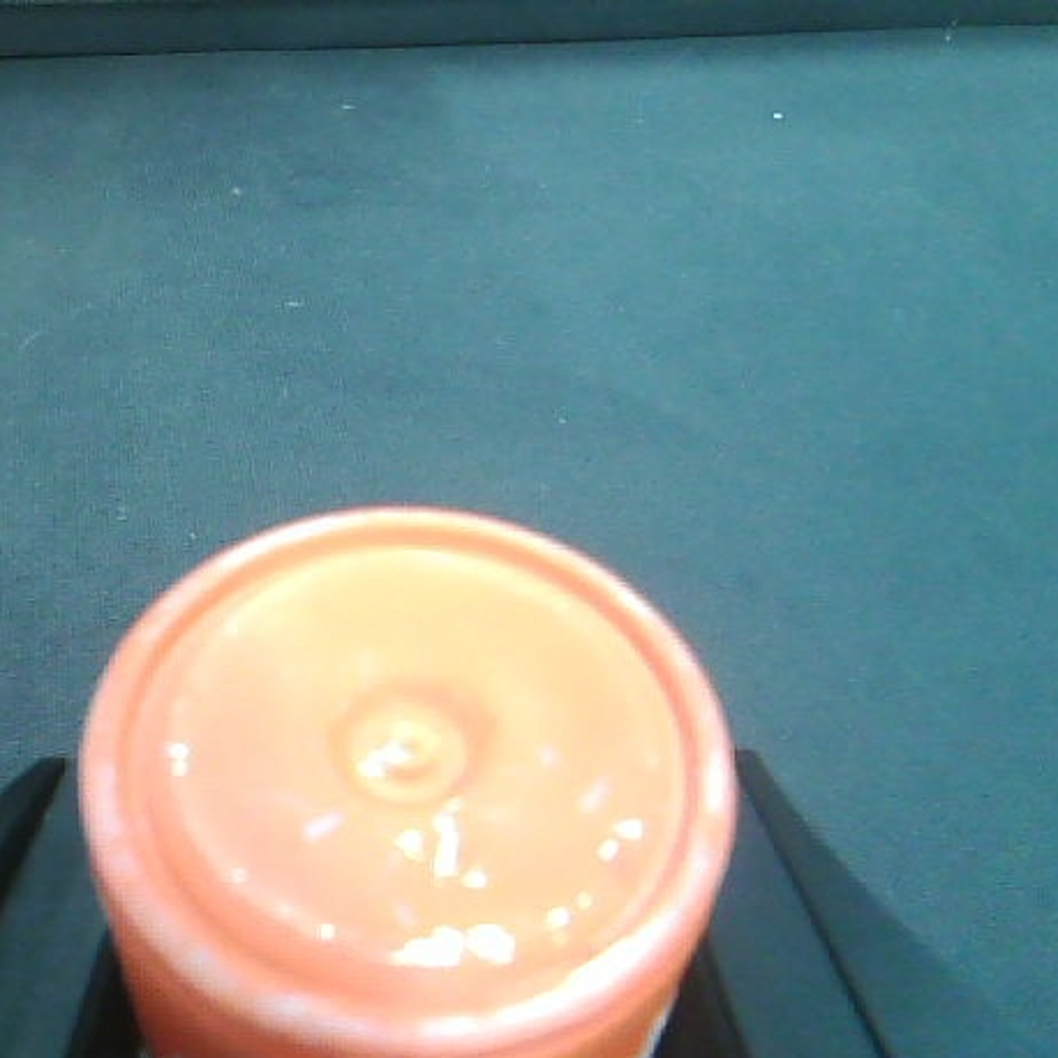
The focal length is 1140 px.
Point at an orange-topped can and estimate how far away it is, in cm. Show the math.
Pixel: (407, 763)
Edge pixels: (84, 808), (733, 808)
Apparent size = 733 - 84 = 649 px
Physical size ≈ 4.6 cm
Distance = focal length * physical size / apparent size = 1140 * 4.6 / 649 = 8.1 cm
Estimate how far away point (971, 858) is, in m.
0.461
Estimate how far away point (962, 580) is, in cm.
55.6
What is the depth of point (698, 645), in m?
0.522
